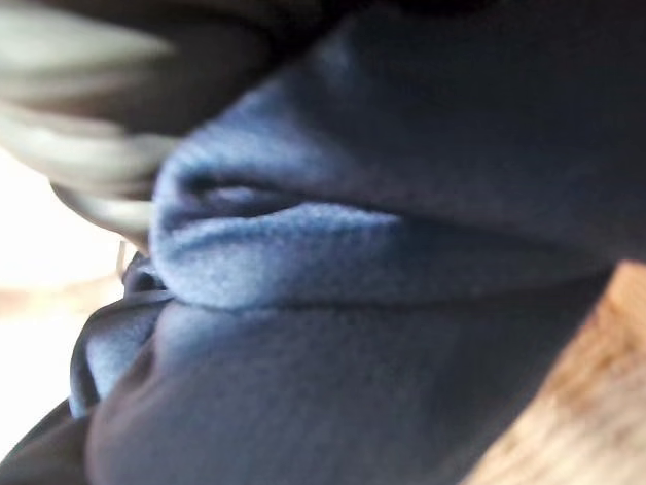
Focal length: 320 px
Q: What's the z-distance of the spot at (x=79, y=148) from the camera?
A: 8.0 centimetres
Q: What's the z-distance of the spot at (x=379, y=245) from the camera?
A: 6.2 centimetres
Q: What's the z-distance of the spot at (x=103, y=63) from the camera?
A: 6.8 centimetres
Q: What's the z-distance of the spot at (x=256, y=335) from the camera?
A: 6.3 centimetres
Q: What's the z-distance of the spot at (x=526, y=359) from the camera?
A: 6.2 centimetres
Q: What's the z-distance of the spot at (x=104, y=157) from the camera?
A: 8.0 centimetres
